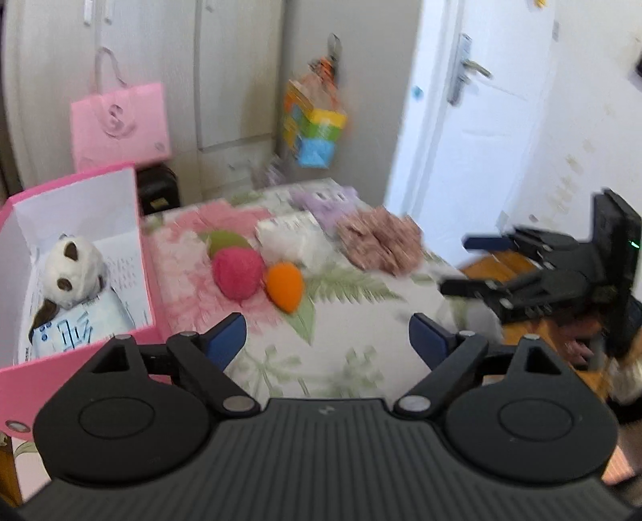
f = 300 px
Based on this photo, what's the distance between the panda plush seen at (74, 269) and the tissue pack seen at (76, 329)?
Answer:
6.2 cm.
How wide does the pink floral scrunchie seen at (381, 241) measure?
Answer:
11.0 cm.
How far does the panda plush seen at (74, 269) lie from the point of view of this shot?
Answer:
22.7 cm.
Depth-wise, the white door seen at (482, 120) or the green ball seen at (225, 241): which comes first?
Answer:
The green ball.
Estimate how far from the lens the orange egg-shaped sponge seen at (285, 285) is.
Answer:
29.8 cm.
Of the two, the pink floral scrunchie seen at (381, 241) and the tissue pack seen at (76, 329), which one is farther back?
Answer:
The pink floral scrunchie.
